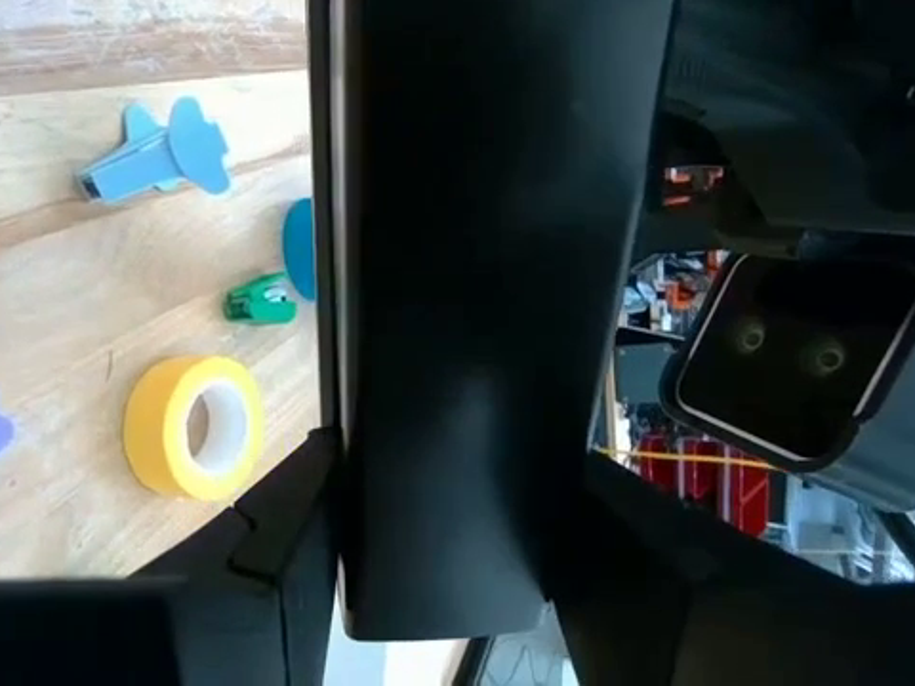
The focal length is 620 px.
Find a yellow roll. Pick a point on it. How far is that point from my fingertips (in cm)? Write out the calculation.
Where the fingertips would meet: pixel (435, 452), depth ≈ 10.9 cm
Yellow roll: pixel (208, 475), depth ≈ 26.2 cm
Forward = object depth - fingertip depth = 26.2 - 10.9 = 15.3 cm
Right of the fingertips ≈ -8.1 cm
Down from the fingertips ≈ 3.6 cm
Total distance = √(forward² + right² + down²) = √(15.3² + (-8.1)² + 3.6²) = 17.7 cm
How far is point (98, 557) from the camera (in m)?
0.240
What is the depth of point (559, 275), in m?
0.069
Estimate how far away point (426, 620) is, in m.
0.092
